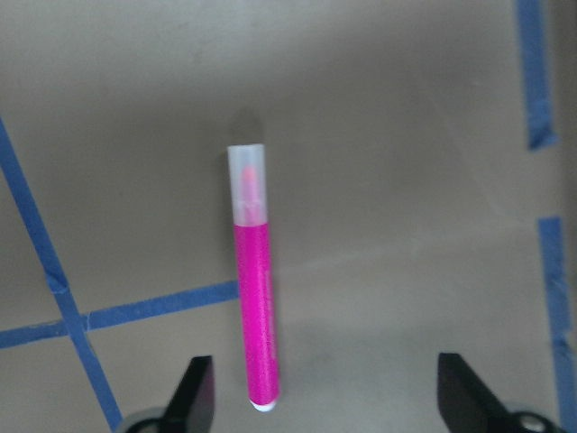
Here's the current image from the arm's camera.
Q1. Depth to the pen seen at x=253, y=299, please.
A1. 22.2 centimetres

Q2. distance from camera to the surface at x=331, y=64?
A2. 19.8 centimetres

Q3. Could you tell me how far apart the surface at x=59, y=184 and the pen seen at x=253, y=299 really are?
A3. 12.0 centimetres

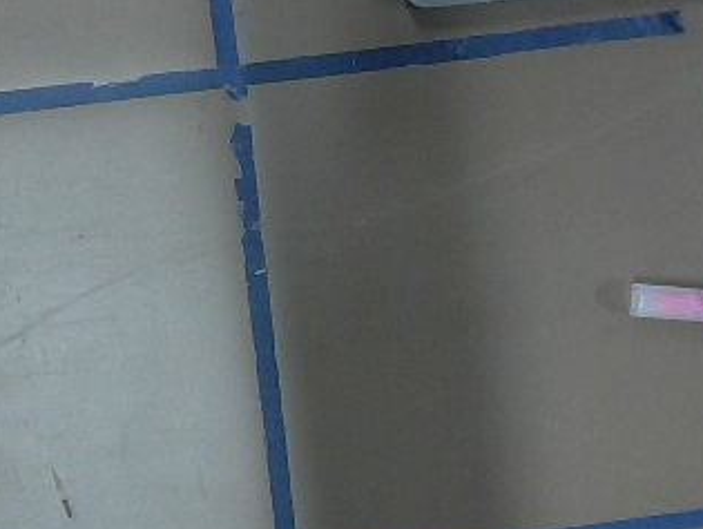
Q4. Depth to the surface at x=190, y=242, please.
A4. 47.2 centimetres

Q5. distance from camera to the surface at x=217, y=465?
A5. 49.6 centimetres

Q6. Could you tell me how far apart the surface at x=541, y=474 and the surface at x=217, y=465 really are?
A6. 15.5 centimetres

